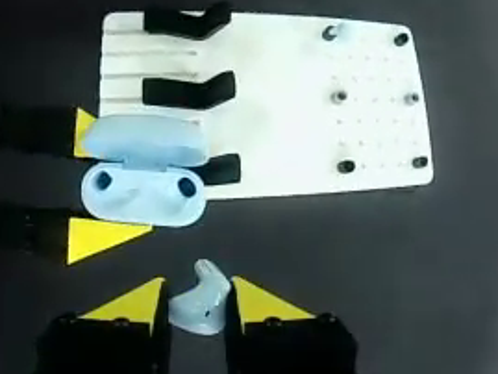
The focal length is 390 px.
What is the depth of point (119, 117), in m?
0.148
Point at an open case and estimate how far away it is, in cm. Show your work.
Pixel: (143, 195)
Edges: (144, 115), (144, 223)
Apparent span = 223 - 115 = 108 px
Real span ≈ 4.2 cm
Distance = focal length * real span / apparent span = 390 * 4.2 / 108 = 15.2 cm
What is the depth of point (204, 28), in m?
0.305
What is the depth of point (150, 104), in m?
0.287
